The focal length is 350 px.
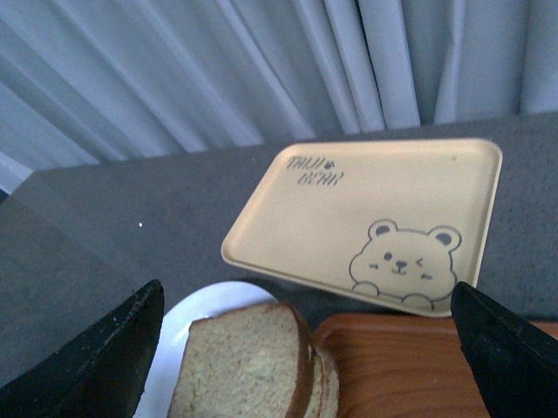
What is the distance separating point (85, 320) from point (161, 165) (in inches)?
13.75

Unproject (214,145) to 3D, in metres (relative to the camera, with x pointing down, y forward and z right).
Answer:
(-0.134, 0.690, -0.128)

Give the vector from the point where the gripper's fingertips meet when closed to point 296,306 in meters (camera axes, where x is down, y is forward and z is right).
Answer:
(0.079, 0.274, 0.011)

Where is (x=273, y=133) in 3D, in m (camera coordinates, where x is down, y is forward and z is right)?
(-0.138, 0.605, -0.010)

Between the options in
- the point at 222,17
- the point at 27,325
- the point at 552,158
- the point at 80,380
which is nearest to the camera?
the point at 80,380

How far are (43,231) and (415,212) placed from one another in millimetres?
822

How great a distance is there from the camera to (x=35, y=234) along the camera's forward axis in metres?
0.812

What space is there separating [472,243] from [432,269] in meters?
0.045

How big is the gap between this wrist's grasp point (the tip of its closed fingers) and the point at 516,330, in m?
0.051

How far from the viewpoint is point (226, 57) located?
1.680 feet

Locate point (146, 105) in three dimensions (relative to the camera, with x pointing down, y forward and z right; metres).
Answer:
(-0.206, 0.663, -0.256)

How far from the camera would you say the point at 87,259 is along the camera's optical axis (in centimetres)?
63.6

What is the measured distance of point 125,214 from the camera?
67.8cm

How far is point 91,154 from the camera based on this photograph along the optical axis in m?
0.907

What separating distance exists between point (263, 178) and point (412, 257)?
0.265 meters

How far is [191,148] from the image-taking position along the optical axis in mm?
715

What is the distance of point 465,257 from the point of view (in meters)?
0.323

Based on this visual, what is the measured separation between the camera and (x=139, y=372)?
0.280 ft

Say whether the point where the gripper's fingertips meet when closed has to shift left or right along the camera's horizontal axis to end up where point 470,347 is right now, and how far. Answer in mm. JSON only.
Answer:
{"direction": "right", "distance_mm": 43}

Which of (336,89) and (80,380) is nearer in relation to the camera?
(80,380)

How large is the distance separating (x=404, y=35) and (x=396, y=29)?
13 mm

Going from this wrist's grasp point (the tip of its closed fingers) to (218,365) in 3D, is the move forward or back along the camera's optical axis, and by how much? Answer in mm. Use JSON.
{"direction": "forward", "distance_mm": 191}

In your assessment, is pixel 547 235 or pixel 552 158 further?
pixel 552 158

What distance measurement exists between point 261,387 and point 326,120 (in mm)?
407

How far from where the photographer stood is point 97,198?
0.786 meters

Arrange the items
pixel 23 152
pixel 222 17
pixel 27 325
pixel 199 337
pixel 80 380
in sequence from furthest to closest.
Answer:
pixel 23 152
pixel 27 325
pixel 222 17
pixel 199 337
pixel 80 380

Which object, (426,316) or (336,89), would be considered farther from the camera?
(336,89)
